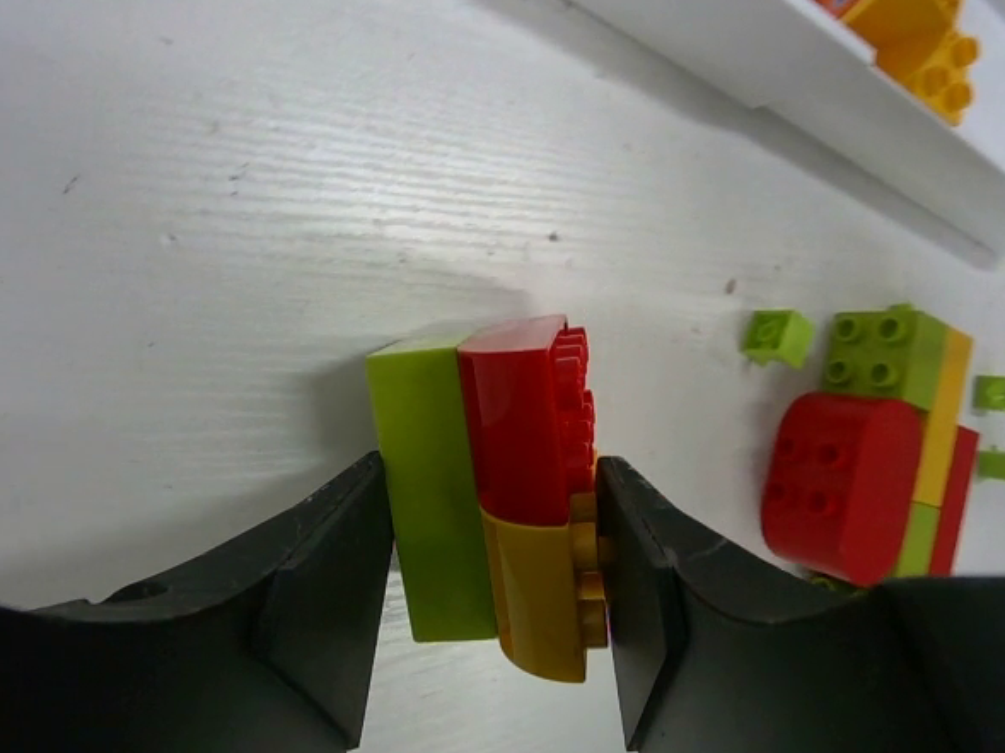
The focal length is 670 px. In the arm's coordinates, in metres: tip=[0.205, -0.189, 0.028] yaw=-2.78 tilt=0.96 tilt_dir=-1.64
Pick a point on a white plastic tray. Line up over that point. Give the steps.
White plastic tray: pixel (751, 45)
Going straight down, the gripper lands at: (506, 468)
Gap right in the image ≈ 0.076 m
Gap up in the image ≈ 0.109 m
Image right, in the arm's axes = (cos(yaw), sin(yaw)) = (cos(-2.78), sin(-2.78)) = (-0.935, -0.354)
Image up, in the arm's axes = (-sin(yaw), cos(yaw)) = (0.354, -0.935)
Move = gap right * image right + gap up * image up = 0.076 * (-0.935, -0.354) + 0.109 * (0.354, -0.935) = (-0.032, -0.129) m
Goal = tip + move = (0.205, -0.189) + (-0.032, -0.129) = (0.173, -0.318) m
Distance to move = sqrt((-0.032)^2 + (-0.129)^2) = 0.133 m
Lined up already (within 0.02 m)? 0.133 >= 0.02, so no
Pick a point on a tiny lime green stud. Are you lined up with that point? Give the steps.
Tiny lime green stud: pixel (777, 335)
Going straight down, the gripper lands at: (506, 468)
Gap right in the image ≈ 0.109 m
Gap up in the image ≈ 0.031 m
Image right, in the arm's axes = (cos(yaw), sin(yaw)) = (cos(-2.78), sin(-2.78)) = (-0.935, -0.354)
Image up, in the arm's axes = (-sin(yaw), cos(yaw)) = (0.354, -0.935)
Move = gap right * image right + gap up * image up = 0.109 * (-0.935, -0.354) + 0.031 * (0.354, -0.935) = (-0.091, -0.068) m
Goal = tip + move = (0.205, -0.189) + (-0.091, -0.068) = (0.114, -0.257) m
Distance to move = sqrt((-0.091)^2 + (-0.068)^2) = 0.114 m
Lined up (within 0.02 m)? 0.114 >= 0.02, so no
